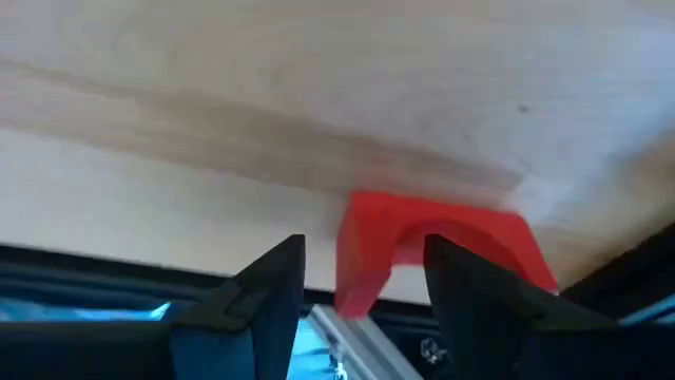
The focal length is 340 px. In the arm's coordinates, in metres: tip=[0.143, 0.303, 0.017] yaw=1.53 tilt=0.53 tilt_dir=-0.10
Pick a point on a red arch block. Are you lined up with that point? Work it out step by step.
Red arch block: pixel (390, 221)
Spot straight below the gripper: (371, 249)
Error right in the image ≈ 0.006 m
Error up in the image ≈ 0.009 m
Image right, in the arm's axes = (cos(yaw), sin(yaw)) = (cos(1.53), sin(1.53)) = (0.041, 0.999)
Image up, in the arm's axes = (-sin(yaw), cos(yaw)) = (-0.999, 0.041)
Move = error right · image right + error up · image up = 0.006 · (0.041, 0.999) + 0.009 · (-0.999, 0.041) = (-0.009, 0.006) m
Target = tip + move = (0.143, 0.303) + (-0.009, 0.006) = (0.134, 0.309) m
Length of the move = √((-0.009)² + 0.006²) = 0.011 m
Lined up (within 0.02 m)? 0.011 < 0.02, so yes
